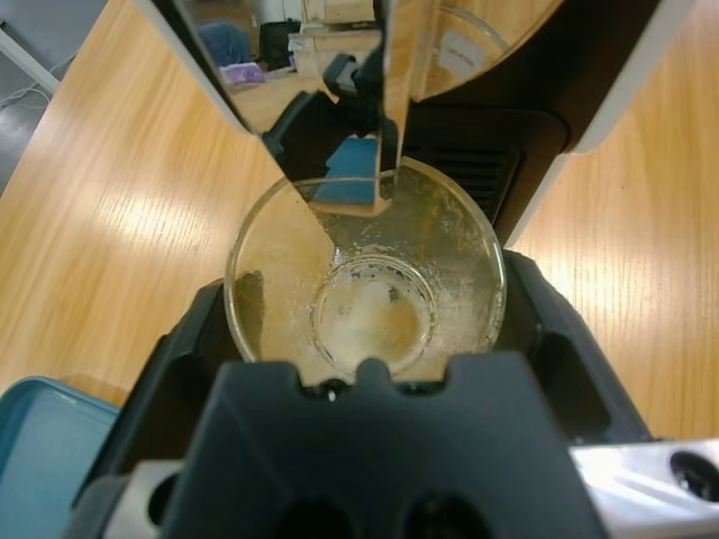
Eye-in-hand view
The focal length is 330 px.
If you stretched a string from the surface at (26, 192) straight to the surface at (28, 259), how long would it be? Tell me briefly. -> Around 68 mm.
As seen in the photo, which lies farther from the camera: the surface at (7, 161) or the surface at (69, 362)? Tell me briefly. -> The surface at (7, 161), by depth.
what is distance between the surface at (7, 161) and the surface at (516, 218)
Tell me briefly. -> They're about 2249 mm apart.
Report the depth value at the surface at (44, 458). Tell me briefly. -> 205 mm.
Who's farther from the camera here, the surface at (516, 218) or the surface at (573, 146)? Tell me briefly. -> The farther one is the surface at (516, 218).
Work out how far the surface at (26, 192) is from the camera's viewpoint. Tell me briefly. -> 275 mm or so.
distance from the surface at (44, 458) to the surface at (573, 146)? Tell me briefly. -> Around 318 mm, point to point.
